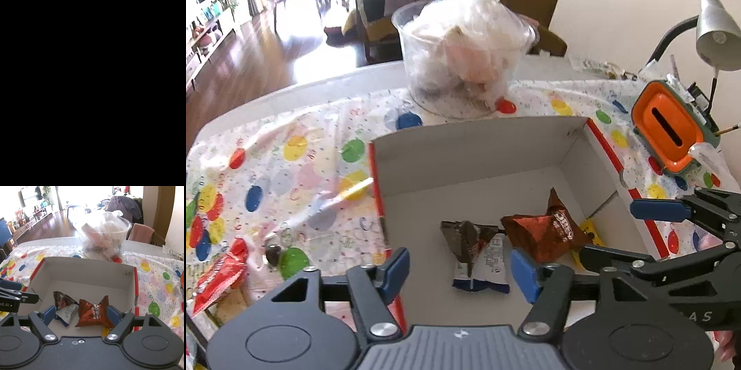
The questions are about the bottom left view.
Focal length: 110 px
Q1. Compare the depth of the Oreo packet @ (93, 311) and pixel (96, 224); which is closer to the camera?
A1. Oreo packet @ (93, 311)

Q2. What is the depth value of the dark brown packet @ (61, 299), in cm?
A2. 27.3

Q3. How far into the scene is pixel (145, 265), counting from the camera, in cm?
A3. 42.1

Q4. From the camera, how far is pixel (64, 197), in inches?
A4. 139.4

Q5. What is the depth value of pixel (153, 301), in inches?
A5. 12.1

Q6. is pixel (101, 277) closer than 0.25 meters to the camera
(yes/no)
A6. no

